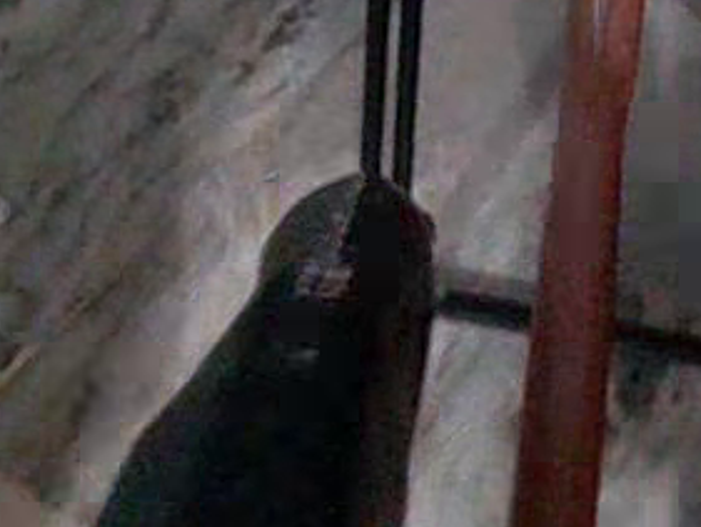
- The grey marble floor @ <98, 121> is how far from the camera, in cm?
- That's 102.4 centimeters.
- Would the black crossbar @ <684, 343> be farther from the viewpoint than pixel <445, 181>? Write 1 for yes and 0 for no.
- 0
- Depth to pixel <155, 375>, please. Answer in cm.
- About 88.5 centimeters from the camera.
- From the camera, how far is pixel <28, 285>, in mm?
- Roughly 941 millimeters from the viewpoint.
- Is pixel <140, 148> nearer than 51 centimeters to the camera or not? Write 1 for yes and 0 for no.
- 0
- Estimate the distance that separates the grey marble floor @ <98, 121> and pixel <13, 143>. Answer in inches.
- Straight line: 3.1 inches.
